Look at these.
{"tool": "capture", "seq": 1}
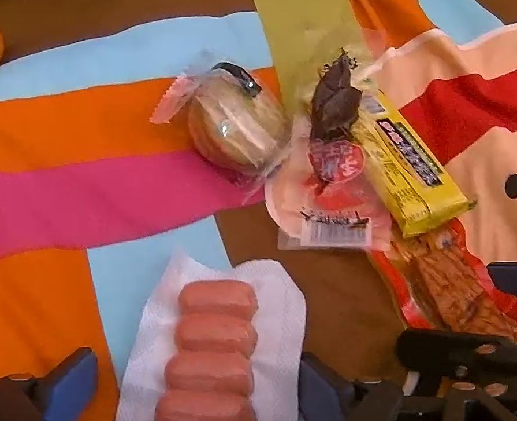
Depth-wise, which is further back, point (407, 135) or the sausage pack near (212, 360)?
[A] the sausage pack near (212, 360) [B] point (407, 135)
B
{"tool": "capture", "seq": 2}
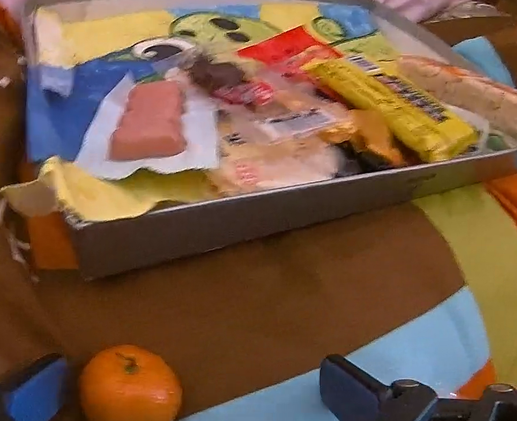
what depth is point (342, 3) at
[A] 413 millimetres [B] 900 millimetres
A
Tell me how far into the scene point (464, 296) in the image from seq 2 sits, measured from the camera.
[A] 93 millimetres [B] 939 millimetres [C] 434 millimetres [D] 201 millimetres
D
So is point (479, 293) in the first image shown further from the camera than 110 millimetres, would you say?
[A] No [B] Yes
B
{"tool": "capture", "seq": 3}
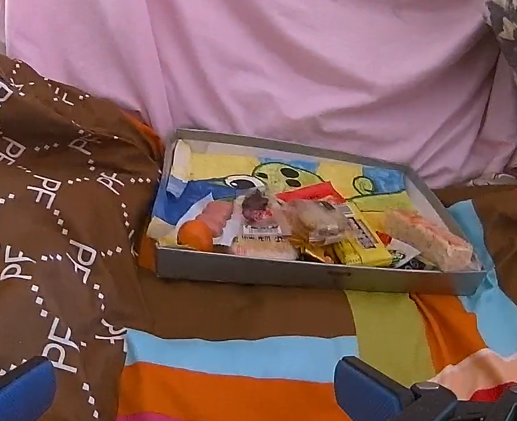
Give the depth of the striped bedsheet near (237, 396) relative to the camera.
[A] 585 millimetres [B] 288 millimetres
B
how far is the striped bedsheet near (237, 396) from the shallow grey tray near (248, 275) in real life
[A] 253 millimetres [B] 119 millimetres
B
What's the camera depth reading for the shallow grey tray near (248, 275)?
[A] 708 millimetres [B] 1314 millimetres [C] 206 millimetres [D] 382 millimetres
D
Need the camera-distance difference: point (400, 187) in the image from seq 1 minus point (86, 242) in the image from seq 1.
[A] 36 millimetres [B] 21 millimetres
A
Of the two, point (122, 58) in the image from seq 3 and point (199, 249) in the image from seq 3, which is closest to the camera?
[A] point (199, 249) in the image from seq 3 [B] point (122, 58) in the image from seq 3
A
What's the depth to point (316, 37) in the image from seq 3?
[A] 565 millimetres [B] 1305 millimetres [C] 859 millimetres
A
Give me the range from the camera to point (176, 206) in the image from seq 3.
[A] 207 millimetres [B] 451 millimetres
B
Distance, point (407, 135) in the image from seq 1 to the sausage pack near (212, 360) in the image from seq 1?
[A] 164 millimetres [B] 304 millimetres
A
